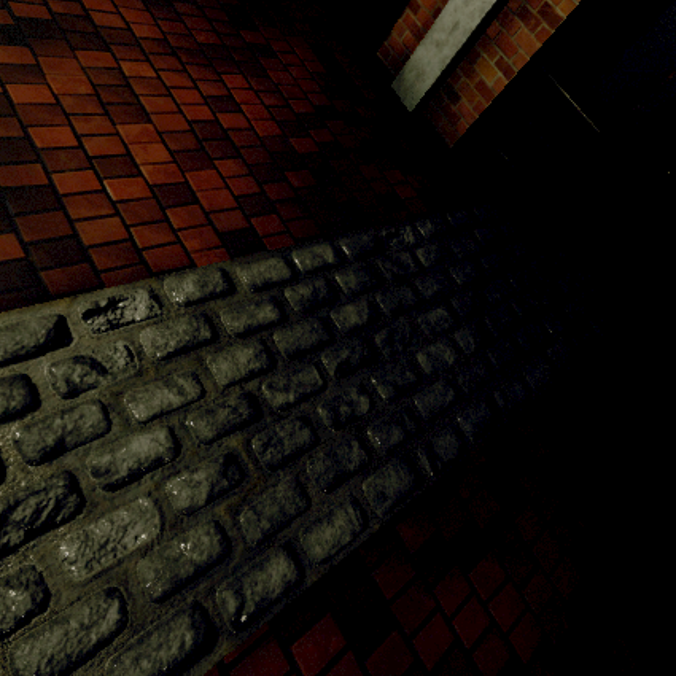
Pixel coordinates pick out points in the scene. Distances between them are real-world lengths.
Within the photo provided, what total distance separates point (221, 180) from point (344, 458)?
1472 millimetres

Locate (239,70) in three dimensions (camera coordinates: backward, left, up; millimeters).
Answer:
(-3029, 615, 1658)

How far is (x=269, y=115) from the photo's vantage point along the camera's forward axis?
2957 millimetres

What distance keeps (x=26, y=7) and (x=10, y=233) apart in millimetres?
1420

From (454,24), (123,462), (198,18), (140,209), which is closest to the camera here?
(123,462)

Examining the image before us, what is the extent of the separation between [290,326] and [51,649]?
53.3 inches

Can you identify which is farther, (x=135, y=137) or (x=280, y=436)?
(x=135, y=137)

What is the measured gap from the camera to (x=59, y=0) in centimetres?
253

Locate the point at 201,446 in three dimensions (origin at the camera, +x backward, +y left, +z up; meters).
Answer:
(-1.80, 0.48, -0.37)

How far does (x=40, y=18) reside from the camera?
240cm

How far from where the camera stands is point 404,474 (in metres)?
2.19

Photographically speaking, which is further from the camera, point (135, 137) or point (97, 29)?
point (97, 29)

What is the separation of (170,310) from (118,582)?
95 cm

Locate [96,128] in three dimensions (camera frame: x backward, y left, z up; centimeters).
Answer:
(-225, 112, 97)

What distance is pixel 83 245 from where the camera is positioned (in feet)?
6.41

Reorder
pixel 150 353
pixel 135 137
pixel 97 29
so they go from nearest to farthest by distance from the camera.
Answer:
1. pixel 150 353
2. pixel 135 137
3. pixel 97 29

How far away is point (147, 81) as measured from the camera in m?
2.57

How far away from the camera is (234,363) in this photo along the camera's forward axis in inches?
79.5

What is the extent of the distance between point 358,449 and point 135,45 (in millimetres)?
2450

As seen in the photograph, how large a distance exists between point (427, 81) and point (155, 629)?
3.73m

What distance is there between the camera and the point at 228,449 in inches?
72.5

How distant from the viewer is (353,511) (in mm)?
1985

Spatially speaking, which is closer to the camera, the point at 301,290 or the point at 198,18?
the point at 301,290
